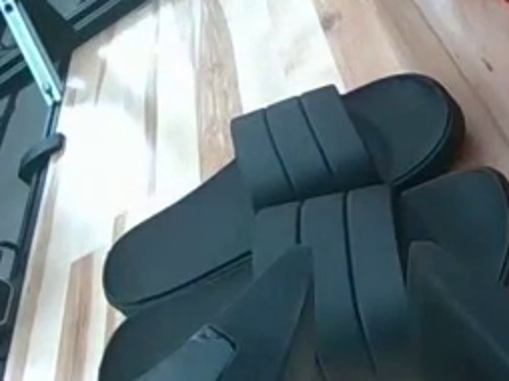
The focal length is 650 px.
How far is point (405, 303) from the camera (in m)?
0.290
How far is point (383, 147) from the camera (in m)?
0.392
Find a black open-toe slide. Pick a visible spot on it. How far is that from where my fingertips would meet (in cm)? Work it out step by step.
Where the fingertips would meet: pixel (363, 264), depth ≈ 10.9 cm
Black open-toe slide: pixel (323, 143), depth ≈ 38.2 cm
Ahead = object depth - fingertip depth = 38.2 - 10.9 = 27.3 cm
Right of the fingertips ≈ 0.3 cm
Down from the fingertips ≈ -2.4 cm
Total distance = sqrt(ahead^2 + right^2 + down^2) = sqrt(27.3^2 + 0.3^2 + (-2.4)^2) = 27.4 cm
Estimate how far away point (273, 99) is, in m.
0.535
